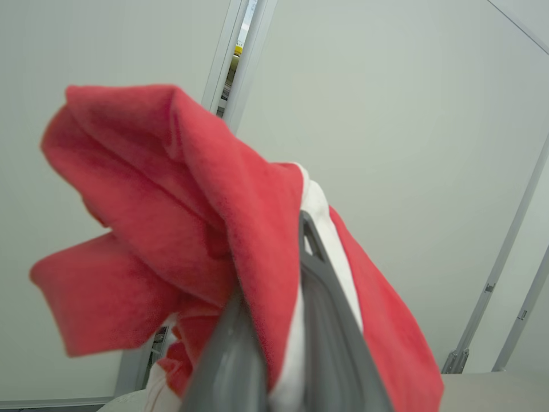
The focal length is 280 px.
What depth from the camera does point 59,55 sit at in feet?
1.42

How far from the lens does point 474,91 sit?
70.9 cm

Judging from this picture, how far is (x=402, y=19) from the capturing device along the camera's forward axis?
58.5 centimetres

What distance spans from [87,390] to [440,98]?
1066mm

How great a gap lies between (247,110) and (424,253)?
2.202 ft

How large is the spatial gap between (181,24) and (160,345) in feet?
2.14

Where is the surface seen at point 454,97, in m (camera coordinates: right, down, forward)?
(0.469, -0.284, 0.693)

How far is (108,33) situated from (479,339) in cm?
148.1

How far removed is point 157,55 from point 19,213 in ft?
1.16

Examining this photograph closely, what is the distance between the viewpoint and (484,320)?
41.11 inches

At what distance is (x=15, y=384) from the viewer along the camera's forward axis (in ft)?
1.78

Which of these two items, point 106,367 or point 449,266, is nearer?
point 106,367

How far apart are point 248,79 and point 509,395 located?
79.8 cm

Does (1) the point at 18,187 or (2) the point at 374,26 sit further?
(2) the point at 374,26

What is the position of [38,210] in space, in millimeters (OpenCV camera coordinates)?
(-401, 8, 482)

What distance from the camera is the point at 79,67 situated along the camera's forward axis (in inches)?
17.51

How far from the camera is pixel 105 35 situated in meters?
0.44

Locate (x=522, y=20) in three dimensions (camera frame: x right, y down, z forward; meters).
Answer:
(0.676, -0.506, 0.683)

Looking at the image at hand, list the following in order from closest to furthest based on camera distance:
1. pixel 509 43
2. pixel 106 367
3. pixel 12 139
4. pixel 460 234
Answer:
pixel 12 139 → pixel 106 367 → pixel 509 43 → pixel 460 234

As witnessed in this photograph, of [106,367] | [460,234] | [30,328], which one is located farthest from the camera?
[460,234]

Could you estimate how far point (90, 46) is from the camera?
0.44 metres

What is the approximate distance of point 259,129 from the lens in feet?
1.86

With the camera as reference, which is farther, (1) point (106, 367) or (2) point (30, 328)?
(1) point (106, 367)
